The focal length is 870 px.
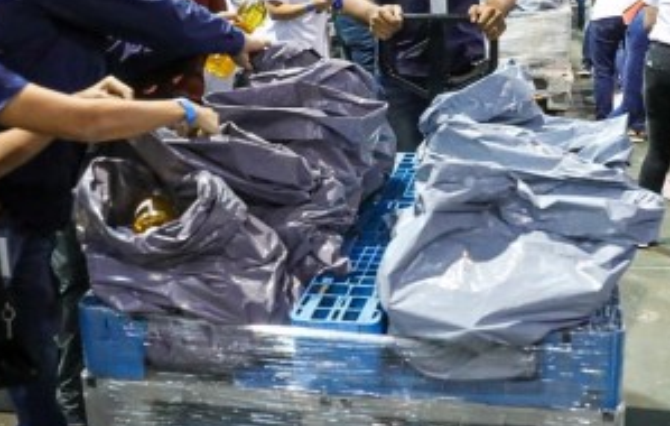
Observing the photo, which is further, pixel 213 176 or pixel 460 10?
pixel 460 10

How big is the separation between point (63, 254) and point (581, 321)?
1946 millimetres

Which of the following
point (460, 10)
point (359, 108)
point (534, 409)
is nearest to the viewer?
point (534, 409)

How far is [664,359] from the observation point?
12.1 feet

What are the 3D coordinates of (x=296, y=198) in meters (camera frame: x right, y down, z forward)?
(-0.09, -0.04, 2.13)

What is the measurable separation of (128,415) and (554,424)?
942 millimetres

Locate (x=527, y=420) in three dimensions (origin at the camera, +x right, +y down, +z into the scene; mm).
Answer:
(397, 425, 1787)

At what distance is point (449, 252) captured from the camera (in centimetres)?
181

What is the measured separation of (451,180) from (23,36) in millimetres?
1301

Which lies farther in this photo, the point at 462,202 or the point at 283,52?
the point at 283,52

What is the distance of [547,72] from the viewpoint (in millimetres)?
7223

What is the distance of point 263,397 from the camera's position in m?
1.89

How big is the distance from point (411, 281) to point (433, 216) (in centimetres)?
15

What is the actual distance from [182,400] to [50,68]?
41.4 inches

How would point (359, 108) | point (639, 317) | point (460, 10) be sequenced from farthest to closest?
point (639, 317) > point (460, 10) > point (359, 108)

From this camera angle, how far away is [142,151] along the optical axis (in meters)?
2.01

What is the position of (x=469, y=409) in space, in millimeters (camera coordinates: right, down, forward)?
(280, 406, 1807)

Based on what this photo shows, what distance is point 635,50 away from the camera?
6.13 meters

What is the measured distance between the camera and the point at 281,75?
2.41m

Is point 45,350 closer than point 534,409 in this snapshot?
No

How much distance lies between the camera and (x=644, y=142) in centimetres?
668

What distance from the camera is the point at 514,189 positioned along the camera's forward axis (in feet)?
6.10

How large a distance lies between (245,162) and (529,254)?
715mm
